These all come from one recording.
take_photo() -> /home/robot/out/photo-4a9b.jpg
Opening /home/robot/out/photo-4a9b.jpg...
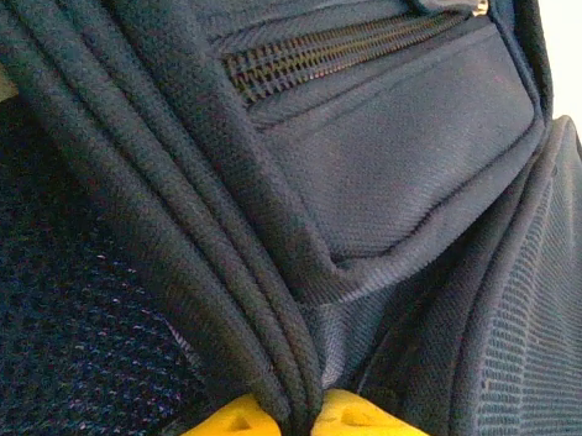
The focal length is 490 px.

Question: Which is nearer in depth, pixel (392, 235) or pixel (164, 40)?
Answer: Pixel (164, 40)

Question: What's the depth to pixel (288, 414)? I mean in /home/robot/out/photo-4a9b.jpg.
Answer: 0.081 m

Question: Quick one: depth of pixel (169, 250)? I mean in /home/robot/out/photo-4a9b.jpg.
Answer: 0.077 m

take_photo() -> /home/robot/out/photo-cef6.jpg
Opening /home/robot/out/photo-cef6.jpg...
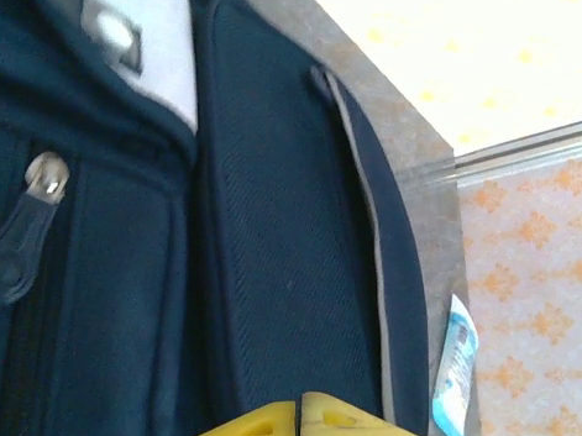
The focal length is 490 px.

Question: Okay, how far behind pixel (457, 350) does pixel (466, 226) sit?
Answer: 0.210 m

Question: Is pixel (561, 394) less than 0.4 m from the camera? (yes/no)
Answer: No

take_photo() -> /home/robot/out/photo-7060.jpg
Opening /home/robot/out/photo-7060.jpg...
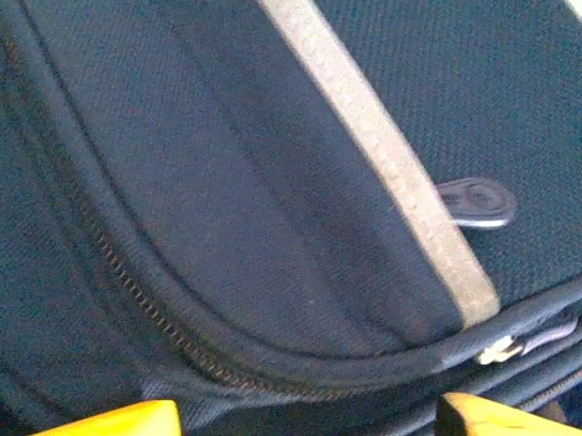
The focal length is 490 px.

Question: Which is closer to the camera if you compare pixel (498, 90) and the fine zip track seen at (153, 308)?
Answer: The fine zip track seen at (153, 308)

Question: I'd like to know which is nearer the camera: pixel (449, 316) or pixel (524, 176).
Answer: Pixel (449, 316)

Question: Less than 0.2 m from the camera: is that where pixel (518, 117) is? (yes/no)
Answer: Yes

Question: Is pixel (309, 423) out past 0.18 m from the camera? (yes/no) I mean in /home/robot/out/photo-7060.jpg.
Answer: No

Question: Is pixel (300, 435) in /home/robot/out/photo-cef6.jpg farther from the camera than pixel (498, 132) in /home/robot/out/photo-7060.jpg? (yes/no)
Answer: No

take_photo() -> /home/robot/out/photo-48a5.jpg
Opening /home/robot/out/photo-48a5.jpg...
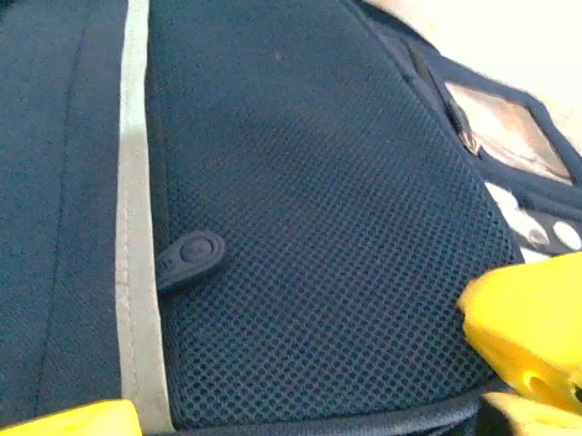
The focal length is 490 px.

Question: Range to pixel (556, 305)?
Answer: 0.094 m

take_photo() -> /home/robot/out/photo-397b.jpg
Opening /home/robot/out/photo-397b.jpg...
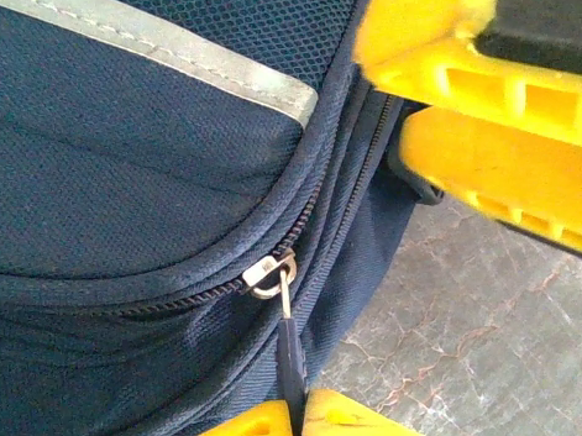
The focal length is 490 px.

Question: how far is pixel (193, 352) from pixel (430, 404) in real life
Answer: 0.136 m

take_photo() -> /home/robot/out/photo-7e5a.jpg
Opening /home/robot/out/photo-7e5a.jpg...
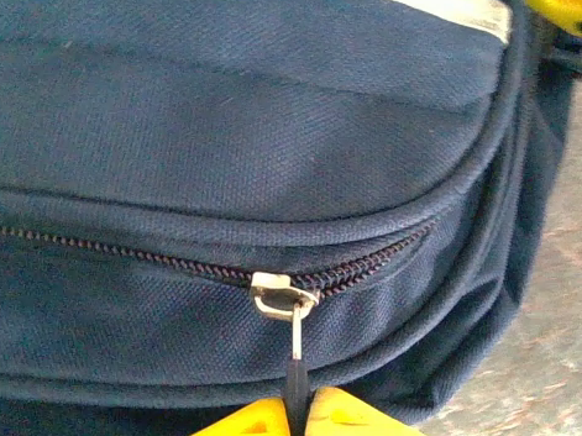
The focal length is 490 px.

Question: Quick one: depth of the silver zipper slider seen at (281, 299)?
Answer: 0.113 m

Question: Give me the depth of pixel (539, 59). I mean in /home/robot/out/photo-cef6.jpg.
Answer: 0.584 m

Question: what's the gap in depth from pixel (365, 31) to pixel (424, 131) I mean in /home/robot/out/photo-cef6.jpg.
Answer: 0.140 m

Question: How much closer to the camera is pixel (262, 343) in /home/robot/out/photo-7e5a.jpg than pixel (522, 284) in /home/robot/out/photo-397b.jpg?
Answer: 0.150 m

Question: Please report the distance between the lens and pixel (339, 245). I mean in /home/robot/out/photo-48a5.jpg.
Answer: 0.132 m

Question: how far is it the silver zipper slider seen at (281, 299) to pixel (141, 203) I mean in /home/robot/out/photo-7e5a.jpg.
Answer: 0.038 m

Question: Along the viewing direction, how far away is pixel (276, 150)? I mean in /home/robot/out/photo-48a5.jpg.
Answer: 0.155 m

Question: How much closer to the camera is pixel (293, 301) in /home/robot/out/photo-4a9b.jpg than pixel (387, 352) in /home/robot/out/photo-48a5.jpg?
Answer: 0.026 m

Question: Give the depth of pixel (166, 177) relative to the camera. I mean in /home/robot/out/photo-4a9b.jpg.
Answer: 0.078 m

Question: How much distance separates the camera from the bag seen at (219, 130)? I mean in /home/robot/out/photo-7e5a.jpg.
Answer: 0.112 m

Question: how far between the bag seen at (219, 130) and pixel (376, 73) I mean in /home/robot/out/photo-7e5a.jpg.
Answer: 0.040 m

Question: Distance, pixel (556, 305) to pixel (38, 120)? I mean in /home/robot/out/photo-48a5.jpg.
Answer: 0.159 m

